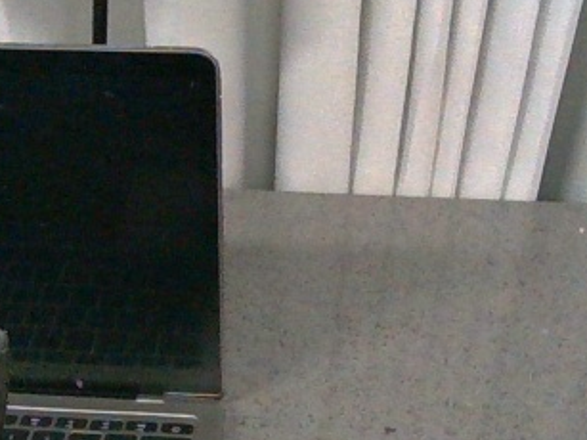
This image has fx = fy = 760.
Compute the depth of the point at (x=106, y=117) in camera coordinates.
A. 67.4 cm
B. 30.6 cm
B
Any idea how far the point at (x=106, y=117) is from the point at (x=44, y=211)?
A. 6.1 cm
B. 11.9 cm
A
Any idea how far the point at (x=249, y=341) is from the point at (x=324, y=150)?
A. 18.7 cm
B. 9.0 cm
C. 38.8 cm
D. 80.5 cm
A
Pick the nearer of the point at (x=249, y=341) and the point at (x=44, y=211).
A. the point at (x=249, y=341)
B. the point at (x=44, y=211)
B
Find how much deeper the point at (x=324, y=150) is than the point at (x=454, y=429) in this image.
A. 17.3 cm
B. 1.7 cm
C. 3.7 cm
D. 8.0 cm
A
